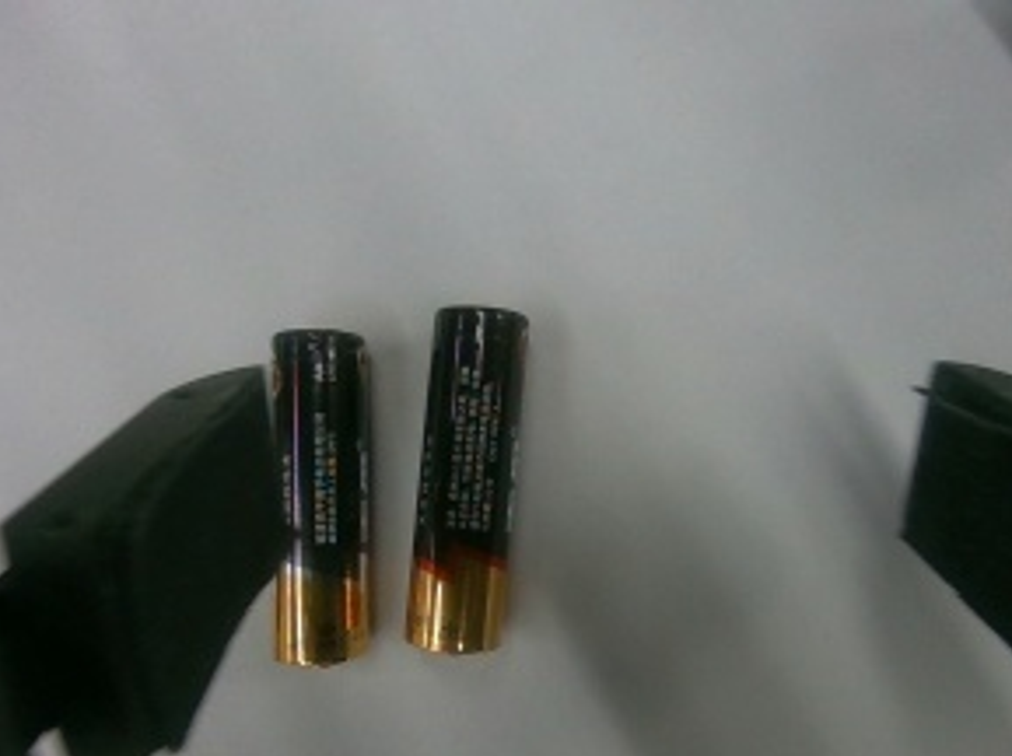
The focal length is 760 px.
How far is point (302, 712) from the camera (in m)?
0.123
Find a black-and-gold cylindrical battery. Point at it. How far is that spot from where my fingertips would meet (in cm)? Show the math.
Where the fingertips would meet: pixel (598, 464), depth ~ 11.2 cm
Black-and-gold cylindrical battery: pixel (474, 393), depth ~ 10.8 cm
Ahead = object depth - fingertip depth = 10.8 - 11.2 = -0.4 cm
Right of the fingertips ~ -1.8 cm
Down from the fingertips ~ -1.0 cm
Total distance = sqrt(ahead**2 + right**2 + down**2) = sqrt((-0.4)**2 + (-1.8)**2 + (-1.0)**2) = 2.1 cm
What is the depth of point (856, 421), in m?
0.112
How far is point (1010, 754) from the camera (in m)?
0.108
